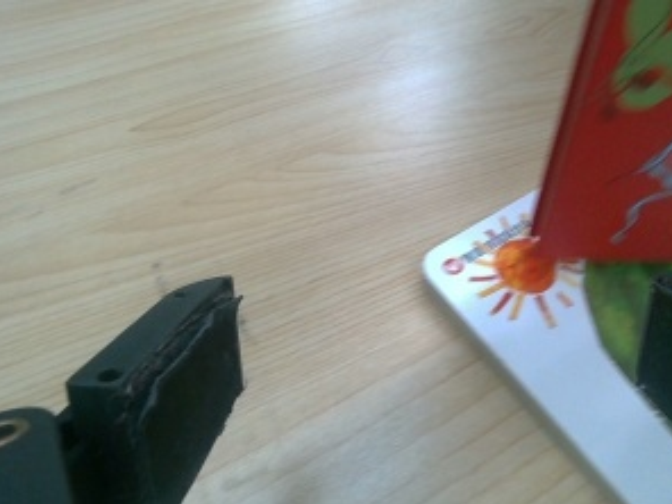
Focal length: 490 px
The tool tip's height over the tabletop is 5.2 cm.
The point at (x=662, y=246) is 2.4 cm above the tabletop.
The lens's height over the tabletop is 14.8 cm.
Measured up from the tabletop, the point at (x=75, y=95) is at 0.0 cm.
